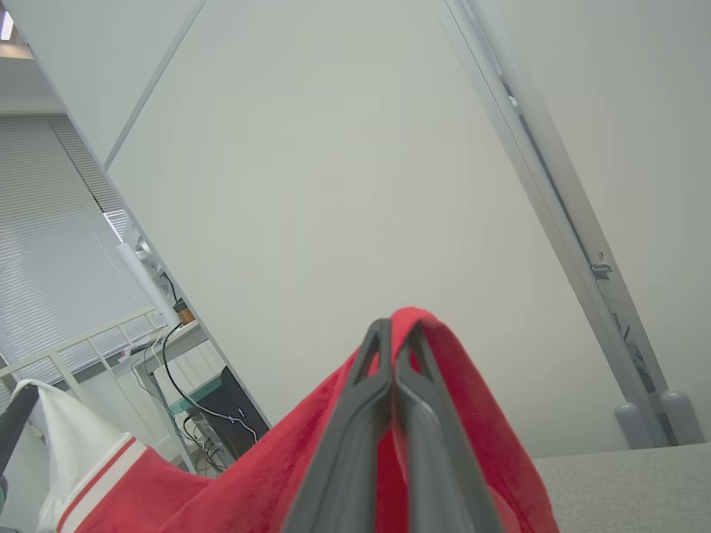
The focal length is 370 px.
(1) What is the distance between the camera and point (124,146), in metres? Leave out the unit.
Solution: 1.063
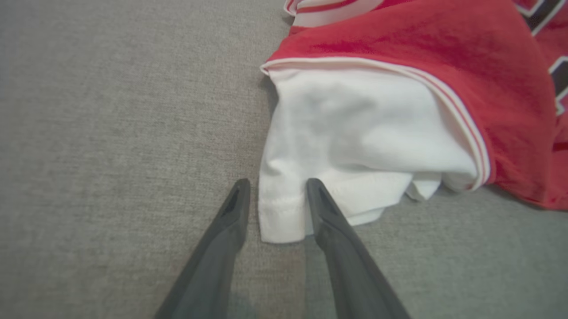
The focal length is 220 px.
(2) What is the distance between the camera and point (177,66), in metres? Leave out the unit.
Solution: 0.125
